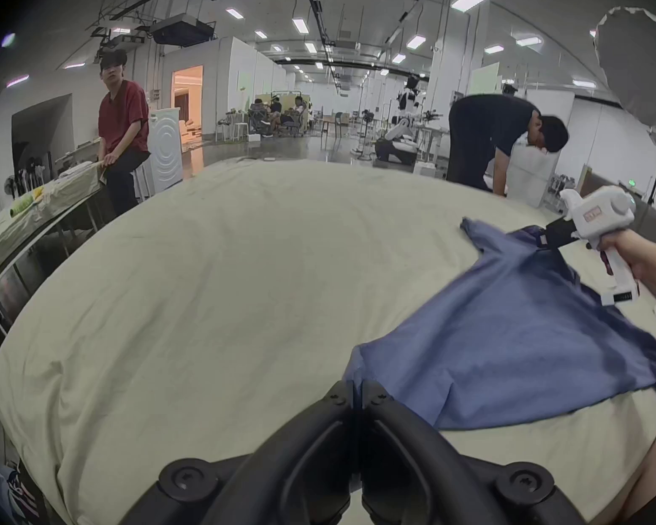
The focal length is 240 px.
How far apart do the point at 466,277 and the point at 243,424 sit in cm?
32.3

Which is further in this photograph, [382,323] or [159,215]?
[159,215]

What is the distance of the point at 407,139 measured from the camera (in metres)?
3.820

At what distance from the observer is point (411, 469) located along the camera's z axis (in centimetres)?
5.7

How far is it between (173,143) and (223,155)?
1987mm

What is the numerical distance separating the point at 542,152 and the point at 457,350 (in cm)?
343.4

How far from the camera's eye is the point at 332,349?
8.38 inches

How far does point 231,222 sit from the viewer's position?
0.434 m

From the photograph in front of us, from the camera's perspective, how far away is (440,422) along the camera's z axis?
136mm

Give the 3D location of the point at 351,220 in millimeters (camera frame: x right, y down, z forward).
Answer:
(44, -81, 461)

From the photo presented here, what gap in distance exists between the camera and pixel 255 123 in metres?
5.528

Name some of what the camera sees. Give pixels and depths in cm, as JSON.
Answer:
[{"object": "shirt", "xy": [501, 339], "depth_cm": 18.8}]

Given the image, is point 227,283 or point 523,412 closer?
point 523,412

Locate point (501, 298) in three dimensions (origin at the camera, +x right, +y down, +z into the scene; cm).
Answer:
(24.1, 4.8, 27.3)

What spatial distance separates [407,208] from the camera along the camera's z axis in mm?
560

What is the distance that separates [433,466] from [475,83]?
5.093m

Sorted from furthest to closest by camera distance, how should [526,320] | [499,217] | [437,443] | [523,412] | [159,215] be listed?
1. [499,217]
2. [159,215]
3. [526,320]
4. [523,412]
5. [437,443]

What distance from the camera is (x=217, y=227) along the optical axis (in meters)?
0.413
